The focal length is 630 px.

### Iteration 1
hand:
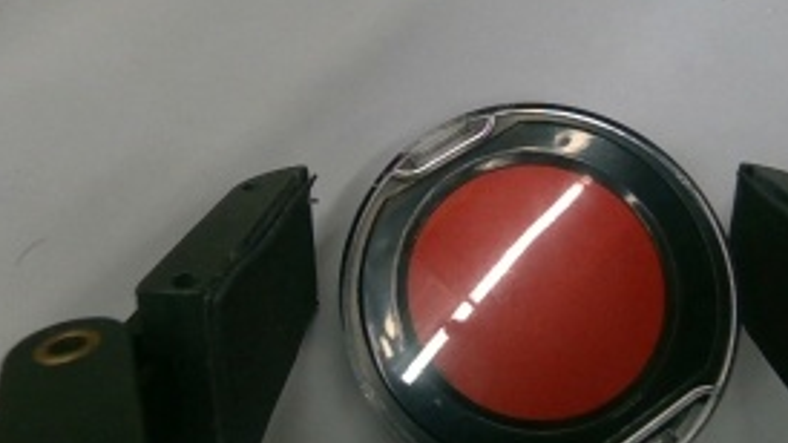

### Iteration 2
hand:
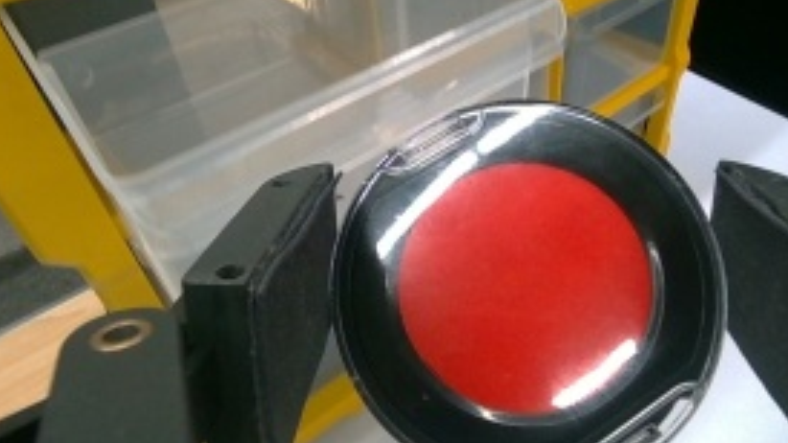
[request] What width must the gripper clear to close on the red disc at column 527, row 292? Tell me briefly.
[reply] 3.3 centimetres, roughly.
